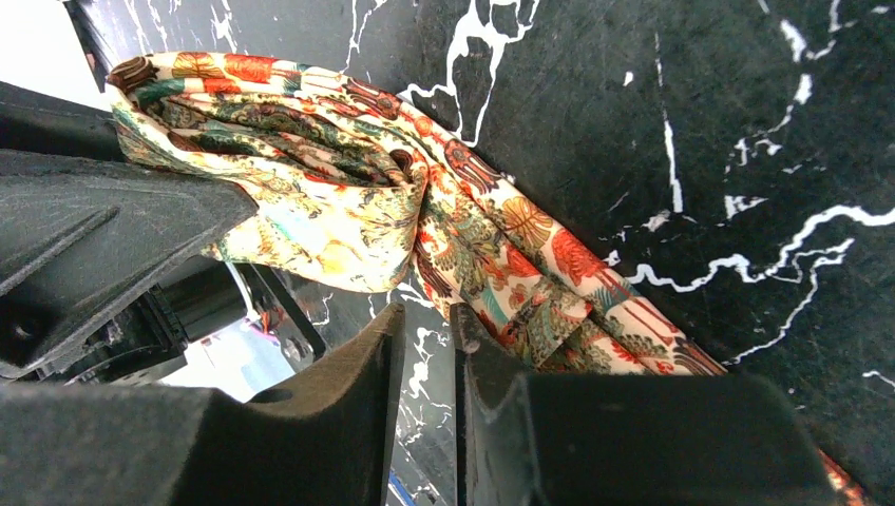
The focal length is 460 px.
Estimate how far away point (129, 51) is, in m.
0.351
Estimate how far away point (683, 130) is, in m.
0.080
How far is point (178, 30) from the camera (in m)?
0.248
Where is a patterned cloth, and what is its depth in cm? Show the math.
Location: (380, 199)
Endpoints: (113, 109), (633, 287)
Size in pixels = √((633 - 113)² + (287 - 109)²) = 550 px
Real size ≈ 13.5 cm
Distance from the camera = focal length · real size / size in pixels = 460 · 13.5 / 550 = 11.3 cm
